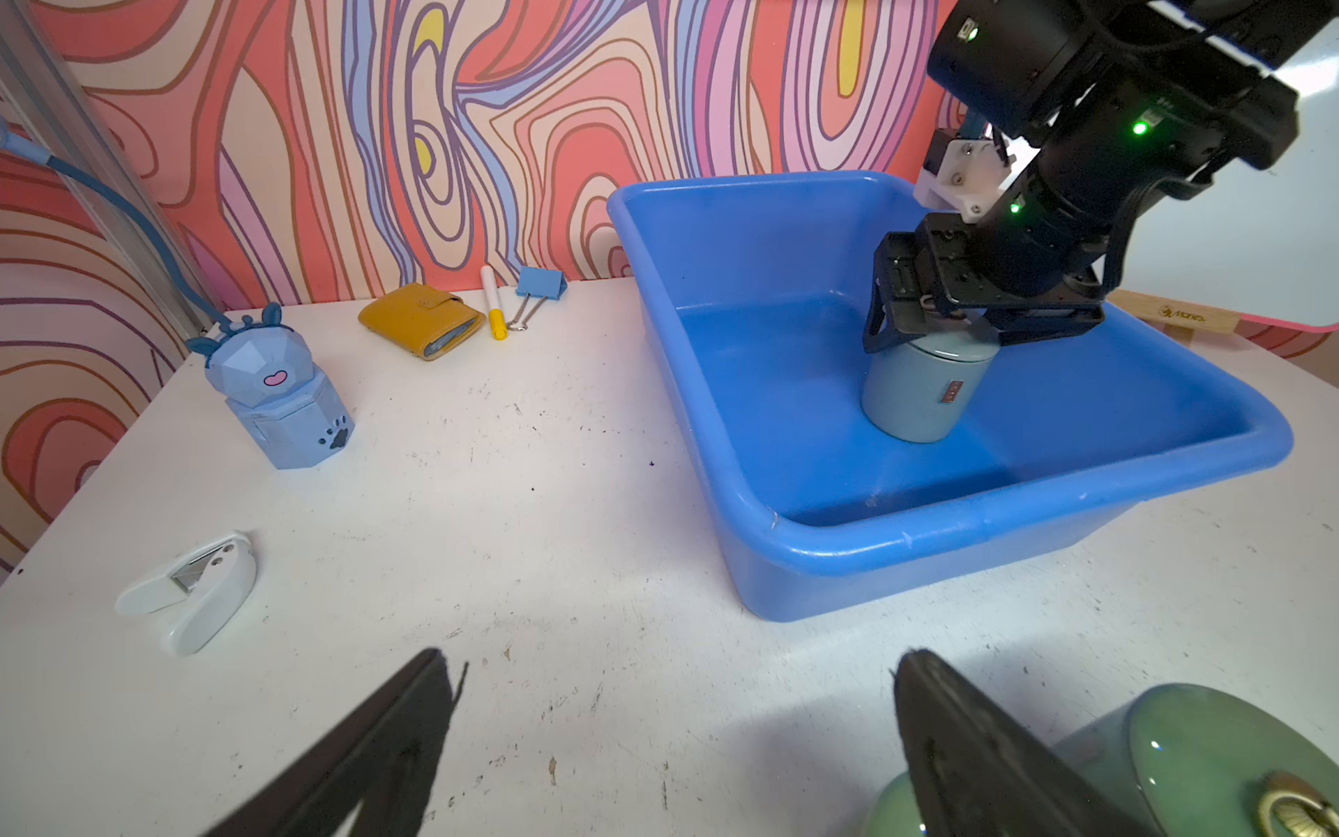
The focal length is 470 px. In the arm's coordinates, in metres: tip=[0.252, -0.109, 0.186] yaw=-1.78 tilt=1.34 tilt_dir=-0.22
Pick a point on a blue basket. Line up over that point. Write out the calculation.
Blue basket: at (1104, 423)
Where the gripper would land: below the image
Error right in the image ≈ 0.291 m
Error up in the image ≈ 0.193 m
Image right, in the arm's axes = (cos(yaw), sin(yaw)) = (cos(-1.78), sin(-1.78)) = (-0.208, -0.978)
Image up, in the arm's axes = (-sin(yaw), cos(yaw)) = (0.978, -0.208)
Move = error right * image right + error up * image up = 0.291 * (-0.208, -0.978) + 0.193 * (0.978, -0.208) = (0.128, -0.325) m
Goal = tip + move = (0.252, -0.109) + (0.128, -0.325) = (0.380, -0.434) m
Length of the move = sqrt(0.128^2 + (-0.325)^2) = 0.349 m
Lined up to begin with (within 0.02 m)? 0.349 >= 0.02, so no
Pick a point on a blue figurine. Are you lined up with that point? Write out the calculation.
Blue figurine: at (286, 405)
Where the gripper would land: below the image
Error right in the image ≈ -0.266 m
Error up in the image ≈ 0.212 m
Image right, in the arm's axes = (cos(yaw), sin(yaw)) = (cos(-1.78), sin(-1.78)) = (-0.208, -0.978)
Image up, in the arm's axes = (-sin(yaw), cos(yaw)) = (0.978, -0.208)
Move = error right * image right + error up * image up = -0.266 * (-0.208, -0.978) + 0.212 * (0.978, -0.208) = (0.263, 0.216) m
Goal = tip + move = (0.252, -0.109) + (0.263, 0.216) = (0.515, 0.107) m
Length of the move = sqrt(0.263^2 + 0.216^2) = 0.340 m
Lined up (within 0.02 m)? 0.340 >= 0.02, so no
